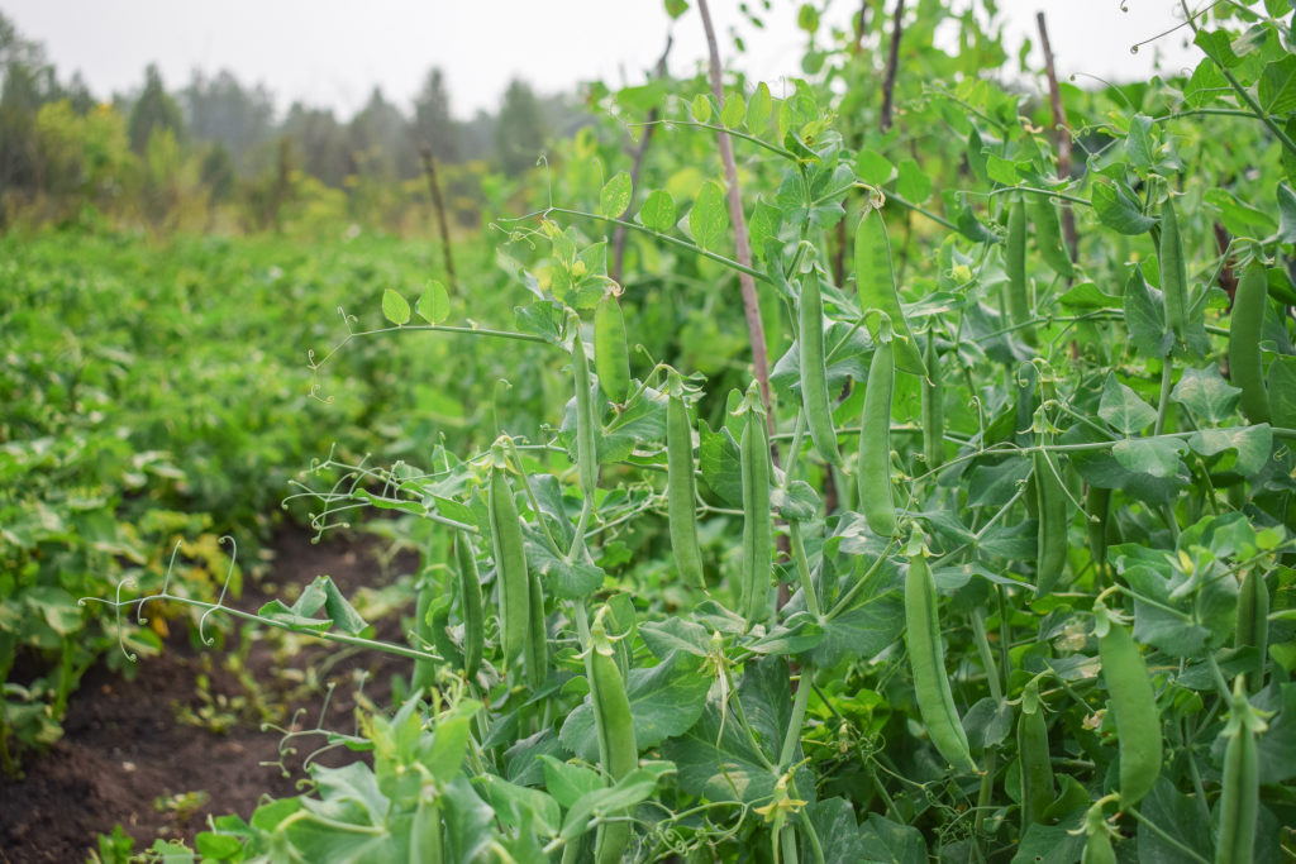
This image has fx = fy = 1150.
true length of the green pea pod at [757, 511]: 91 millimetres
d(the green pea pod at [757, 511], the green leaf at [1146, 316]): 188 millimetres
